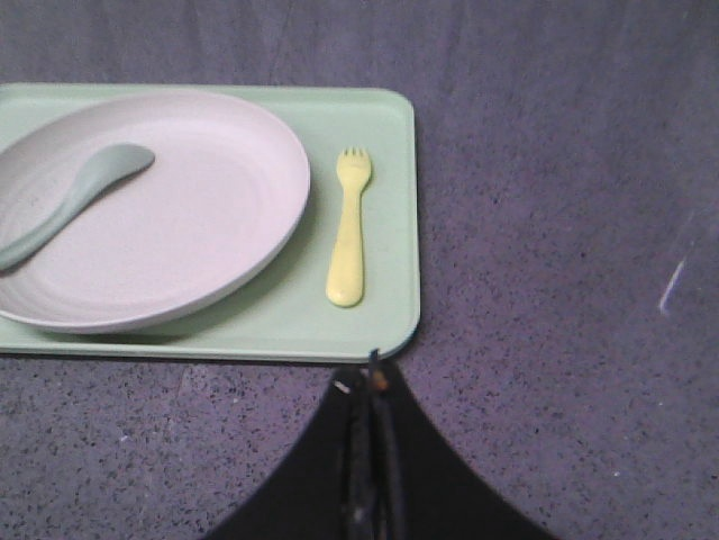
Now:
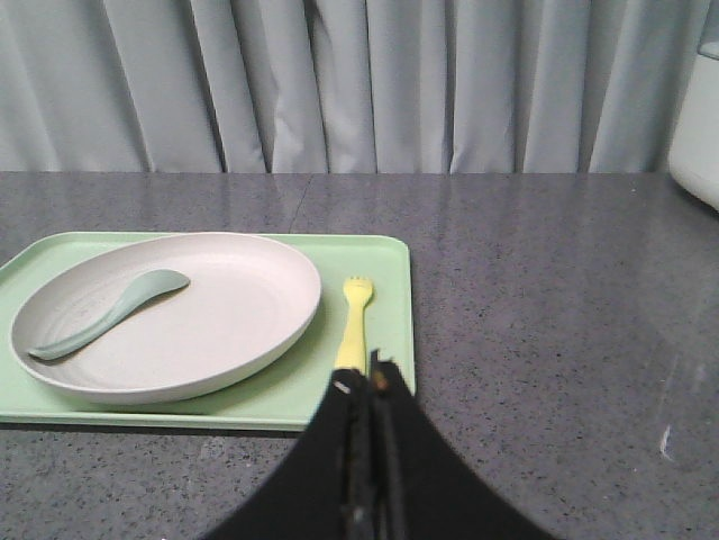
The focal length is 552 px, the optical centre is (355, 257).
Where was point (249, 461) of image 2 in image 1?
[236, 395]
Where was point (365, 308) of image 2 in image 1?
[363, 194]
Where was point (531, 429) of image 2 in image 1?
[548, 353]
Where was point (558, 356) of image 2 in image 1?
[583, 256]
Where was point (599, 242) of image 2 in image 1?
[639, 94]
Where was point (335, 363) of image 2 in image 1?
[329, 274]
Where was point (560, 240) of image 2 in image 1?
[593, 91]
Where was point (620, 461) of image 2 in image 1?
[644, 394]
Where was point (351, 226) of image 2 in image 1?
[344, 72]
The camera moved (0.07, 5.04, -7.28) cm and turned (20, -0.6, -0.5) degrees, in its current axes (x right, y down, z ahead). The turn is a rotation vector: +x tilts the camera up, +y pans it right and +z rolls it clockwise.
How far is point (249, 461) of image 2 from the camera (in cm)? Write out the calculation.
In image 1: (236, 395)
Lens distortion: small
Without the rotation = (236, 395) rotated by (-20, 0.6, 0.5) degrees = (220, 628)
Parallax in y = 628 - 461 = 167 px
Pixels from centre = 628 - 257 = 371 px
Depth = (focal length · move down - pixels from centre · move ahead) / parallax = (552 · 5.04 - 371 · (-7.28)) / 167 = (2782.08 - (-2700.88)) / 167 = 5482.96 / 167 = 32.8 cm
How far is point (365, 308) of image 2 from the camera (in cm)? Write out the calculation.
In image 1: (363, 194)
Lens distortion: small
Without the rotation = (363, 194) rotated by (-20, 0.6, 0.5) degrees = (369, 390)
Parallax in y = 390 - 308 = 82 px
Pixels from centre = 390 - 257 = 133 px
Depth = (focal length · move down - pixels from centre · move ahead) / parallax = (552 · 5.04 - 133 · (-7.28)) / 82 = (2782.08 - (-968.24)) / 82 = 3750.32 / 82 = 45.7 cm
